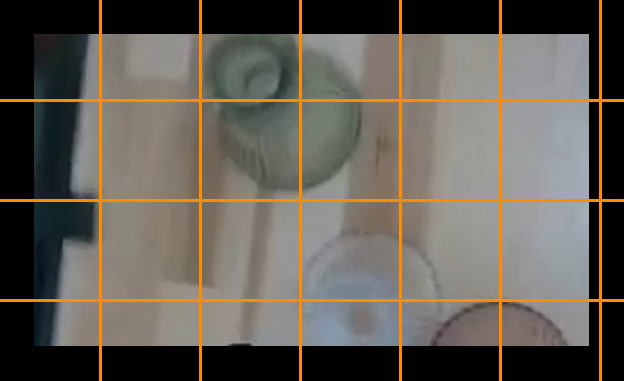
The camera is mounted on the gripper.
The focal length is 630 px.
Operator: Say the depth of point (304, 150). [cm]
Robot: 30.5
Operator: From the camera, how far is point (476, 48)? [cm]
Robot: 30.1
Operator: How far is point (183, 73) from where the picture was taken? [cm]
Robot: 32.1
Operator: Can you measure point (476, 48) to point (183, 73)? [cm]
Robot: 14.3
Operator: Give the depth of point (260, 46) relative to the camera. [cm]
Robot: 23.0
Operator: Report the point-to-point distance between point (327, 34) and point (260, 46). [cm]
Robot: 8.9
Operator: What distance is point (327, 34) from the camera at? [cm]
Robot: 31.2
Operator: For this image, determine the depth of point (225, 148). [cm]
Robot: 31.4
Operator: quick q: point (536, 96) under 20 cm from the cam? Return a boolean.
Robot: False
